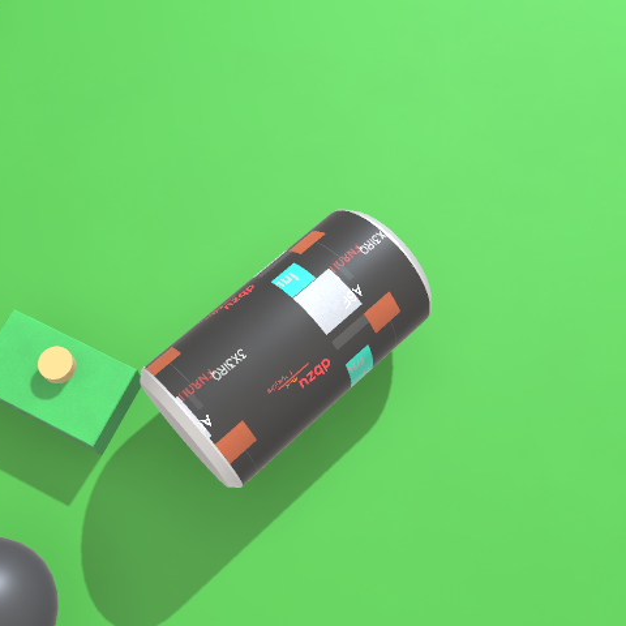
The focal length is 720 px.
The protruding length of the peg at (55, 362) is 7 mm.
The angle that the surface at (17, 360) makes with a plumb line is 90°.
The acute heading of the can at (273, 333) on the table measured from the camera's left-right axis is 43°.
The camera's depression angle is 69°.
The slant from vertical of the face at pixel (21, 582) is 39°.
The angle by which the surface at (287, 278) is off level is 29°.
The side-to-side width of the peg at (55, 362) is 16 mm.
